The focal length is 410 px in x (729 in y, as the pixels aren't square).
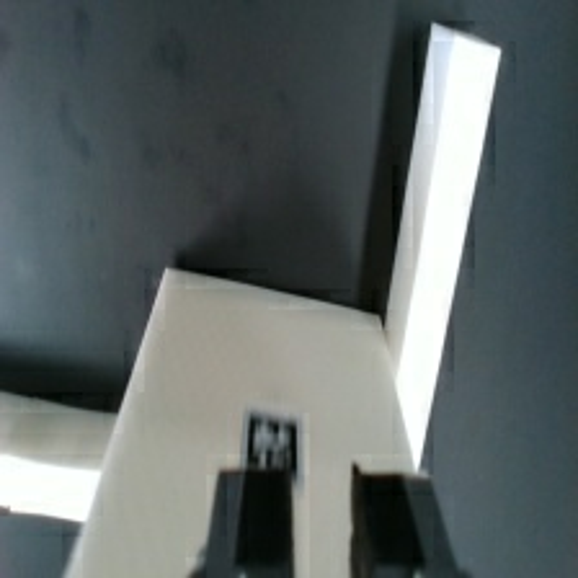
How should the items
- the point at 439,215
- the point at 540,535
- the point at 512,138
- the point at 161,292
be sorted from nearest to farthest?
the point at 161,292 → the point at 439,215 → the point at 512,138 → the point at 540,535

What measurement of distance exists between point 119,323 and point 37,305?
4.4cm

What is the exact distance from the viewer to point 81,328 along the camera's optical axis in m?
0.230

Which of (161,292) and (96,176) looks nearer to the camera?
(161,292)

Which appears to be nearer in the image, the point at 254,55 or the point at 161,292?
the point at 161,292

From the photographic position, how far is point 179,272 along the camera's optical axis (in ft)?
0.724

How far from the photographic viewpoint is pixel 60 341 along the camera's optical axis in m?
0.232

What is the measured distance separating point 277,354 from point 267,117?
0.068 m

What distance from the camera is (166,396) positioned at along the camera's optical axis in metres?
0.101

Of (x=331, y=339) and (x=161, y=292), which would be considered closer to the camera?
(x=161, y=292)

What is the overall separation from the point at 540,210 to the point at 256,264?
6.11 inches

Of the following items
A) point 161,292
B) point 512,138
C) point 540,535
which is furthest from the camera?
point 540,535

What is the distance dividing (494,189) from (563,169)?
0.037m

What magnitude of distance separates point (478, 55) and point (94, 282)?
7.91 inches

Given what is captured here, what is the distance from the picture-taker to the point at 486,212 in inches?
8.70

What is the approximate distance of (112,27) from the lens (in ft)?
0.634

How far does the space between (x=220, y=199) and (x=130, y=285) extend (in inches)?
2.29

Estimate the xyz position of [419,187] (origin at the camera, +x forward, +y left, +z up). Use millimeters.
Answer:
(198, -61, 27)

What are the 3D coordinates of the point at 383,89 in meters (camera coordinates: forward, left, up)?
(0.203, -0.045, 0.055)

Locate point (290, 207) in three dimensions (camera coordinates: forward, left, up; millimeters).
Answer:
(217, 1, 23)

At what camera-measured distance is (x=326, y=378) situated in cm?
18.8

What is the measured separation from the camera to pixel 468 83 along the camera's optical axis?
175 mm

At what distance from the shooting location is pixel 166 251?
0.221 meters
